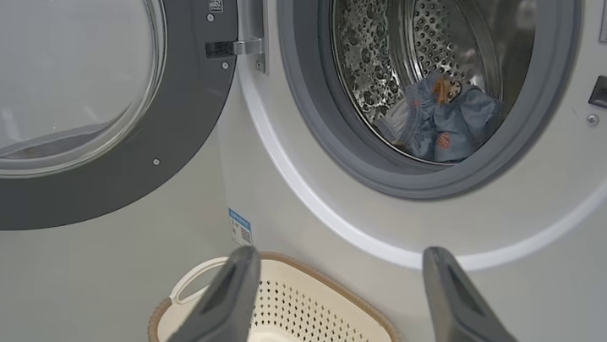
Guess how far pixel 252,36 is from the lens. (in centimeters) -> Around 55.6 cm.
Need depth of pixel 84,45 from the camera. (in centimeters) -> Estimated at 44.5 cm.
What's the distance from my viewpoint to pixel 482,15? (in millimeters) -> The depth is 703 mm.
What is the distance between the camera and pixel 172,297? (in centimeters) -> Around 51.5 cm.
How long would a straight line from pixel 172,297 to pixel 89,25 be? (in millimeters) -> They're about 311 mm apart.
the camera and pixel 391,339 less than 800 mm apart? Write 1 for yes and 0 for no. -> 1
